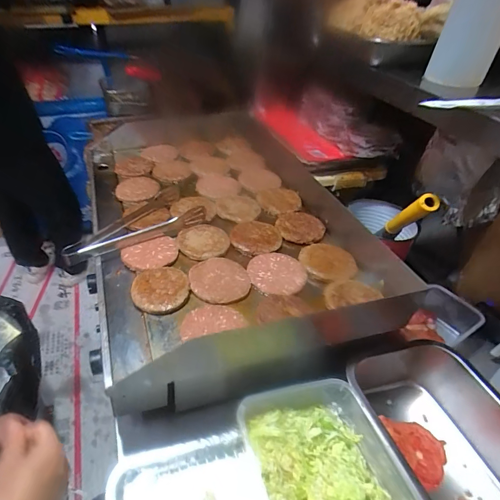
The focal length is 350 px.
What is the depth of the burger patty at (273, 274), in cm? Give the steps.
Opposite edges: (247, 273), (306, 273)
Actual size ≈ 10.8 cm
Size in the image = 306 - 247 = 59 px
Depth = focal length × actual size / size in the image = 350 × 10.8 / 59 = 64.1 cm
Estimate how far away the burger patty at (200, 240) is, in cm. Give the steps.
Opposite edges: (176, 242), (230, 242)
Actual size ≈ 10.6 cm
Size in the image = 230 - 176 = 54 px
Depth = focal length × actual size / size in the image = 350 × 10.6 / 54 = 68.7 cm
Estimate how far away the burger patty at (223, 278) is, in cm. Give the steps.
Opposite edges: (189, 282), (251, 282)
Actual size ≈ 10.9 cm
Size in the image = 251 - 189 = 62 px
Depth = focal length × actual size / size in the image = 350 × 10.9 / 62 = 61.5 cm
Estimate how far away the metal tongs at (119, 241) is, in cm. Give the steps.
Opposite edges: (59, 255), (204, 207)
Actual size ≈ 31.5 cm
Size in the image = √((204 - 59)² + (255 - 207)²) = 153 px
Depth = focal length × actual size / size in the image = 350 × 31.5 / 153 = 72.1 cm
